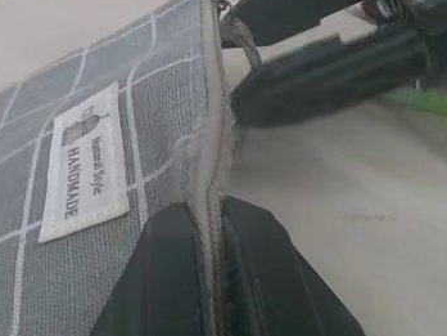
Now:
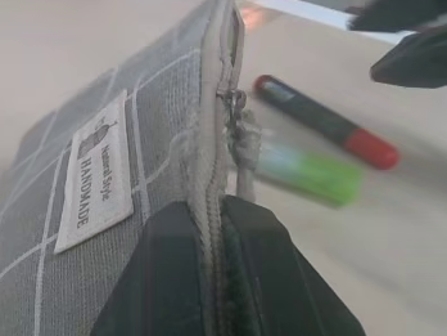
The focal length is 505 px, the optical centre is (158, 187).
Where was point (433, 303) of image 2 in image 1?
out of view
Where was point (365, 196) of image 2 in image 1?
out of view
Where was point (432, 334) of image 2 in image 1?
out of view
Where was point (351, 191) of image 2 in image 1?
out of view
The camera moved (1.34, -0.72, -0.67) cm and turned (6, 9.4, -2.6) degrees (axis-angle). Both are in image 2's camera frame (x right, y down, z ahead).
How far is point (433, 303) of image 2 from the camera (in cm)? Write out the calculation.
Match in image 1: out of view, so can't triangulate
Depth ≈ 22.5 cm
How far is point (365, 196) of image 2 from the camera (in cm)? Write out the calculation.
Match in image 1: out of view, so can't triangulate
Depth ≈ 29.4 cm
